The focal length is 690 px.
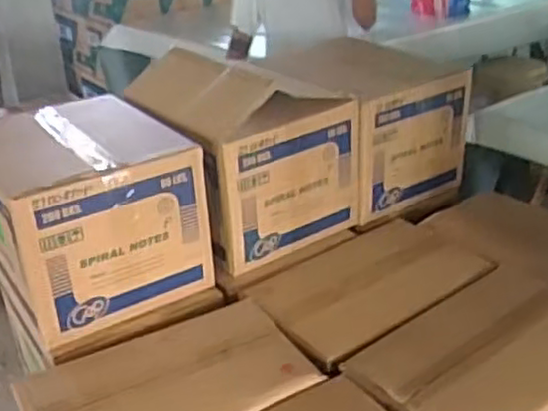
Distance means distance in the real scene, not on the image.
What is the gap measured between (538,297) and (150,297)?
0.791 metres

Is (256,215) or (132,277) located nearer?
(132,277)

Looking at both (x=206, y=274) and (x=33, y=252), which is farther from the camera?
(x=206, y=274)

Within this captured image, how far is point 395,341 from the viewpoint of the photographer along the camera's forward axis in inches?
49.96

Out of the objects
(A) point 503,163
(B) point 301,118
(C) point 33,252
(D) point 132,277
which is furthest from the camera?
(A) point 503,163

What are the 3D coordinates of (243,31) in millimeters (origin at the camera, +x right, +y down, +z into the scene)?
(-122, -686, 2726)

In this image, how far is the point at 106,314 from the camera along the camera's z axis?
136.4 centimetres

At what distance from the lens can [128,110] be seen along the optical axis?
1516mm

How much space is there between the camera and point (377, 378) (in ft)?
3.967

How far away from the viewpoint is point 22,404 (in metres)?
1.168

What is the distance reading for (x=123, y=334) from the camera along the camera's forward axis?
4.600 feet

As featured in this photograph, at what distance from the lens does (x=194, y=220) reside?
4.628 ft

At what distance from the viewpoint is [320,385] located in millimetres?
1225

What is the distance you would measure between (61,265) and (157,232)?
0.666 feet

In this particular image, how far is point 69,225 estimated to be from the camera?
124.1cm

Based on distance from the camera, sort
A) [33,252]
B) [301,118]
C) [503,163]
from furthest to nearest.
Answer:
[503,163]
[301,118]
[33,252]

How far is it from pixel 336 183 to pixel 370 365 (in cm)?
54.0

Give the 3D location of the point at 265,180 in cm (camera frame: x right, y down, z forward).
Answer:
(-2.0, -5.5, 149.9)

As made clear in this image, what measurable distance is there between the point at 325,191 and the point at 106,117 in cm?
53.4

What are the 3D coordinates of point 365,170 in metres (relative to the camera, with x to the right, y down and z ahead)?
(0.224, -0.087, 1.698)

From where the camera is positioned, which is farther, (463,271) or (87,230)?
(463,271)

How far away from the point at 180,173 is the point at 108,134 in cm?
22.3

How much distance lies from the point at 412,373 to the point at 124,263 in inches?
22.87
